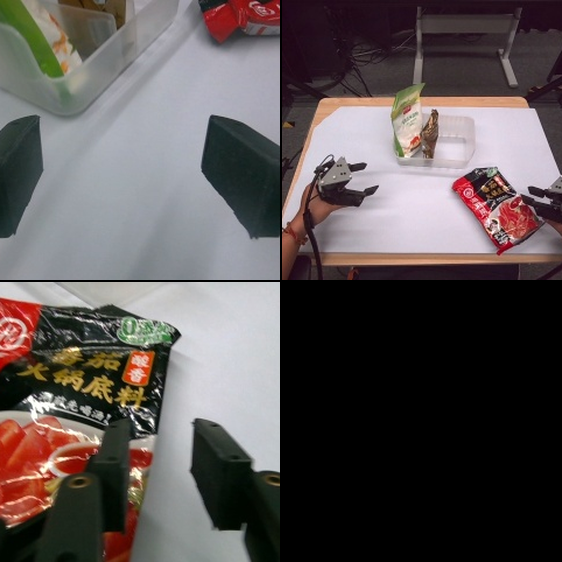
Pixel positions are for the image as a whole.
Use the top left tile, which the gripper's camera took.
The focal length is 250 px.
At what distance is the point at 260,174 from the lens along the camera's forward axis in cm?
8.1

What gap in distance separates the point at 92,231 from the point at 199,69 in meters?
0.20

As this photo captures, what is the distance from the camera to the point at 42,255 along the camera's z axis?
15.6 centimetres

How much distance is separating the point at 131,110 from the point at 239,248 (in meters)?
0.14

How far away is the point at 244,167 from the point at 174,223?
94 mm

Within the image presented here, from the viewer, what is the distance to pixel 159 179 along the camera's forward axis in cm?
19.1

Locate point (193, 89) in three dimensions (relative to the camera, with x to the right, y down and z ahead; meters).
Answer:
(0.050, -0.049, 0.253)

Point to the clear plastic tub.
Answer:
(34, 70)

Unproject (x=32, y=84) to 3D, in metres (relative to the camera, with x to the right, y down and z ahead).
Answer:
(-0.093, -0.048, 0.207)

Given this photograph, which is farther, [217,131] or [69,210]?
[69,210]

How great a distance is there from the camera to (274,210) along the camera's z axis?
0.268ft

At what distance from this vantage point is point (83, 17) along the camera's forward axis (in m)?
0.24

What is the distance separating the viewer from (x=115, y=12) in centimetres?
23.4

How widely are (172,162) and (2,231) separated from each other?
0.14 meters

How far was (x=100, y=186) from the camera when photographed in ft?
0.62

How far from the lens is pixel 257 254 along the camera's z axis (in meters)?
0.16

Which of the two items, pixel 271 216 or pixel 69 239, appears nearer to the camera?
pixel 271 216

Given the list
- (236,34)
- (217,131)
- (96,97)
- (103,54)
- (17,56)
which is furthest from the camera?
(236,34)
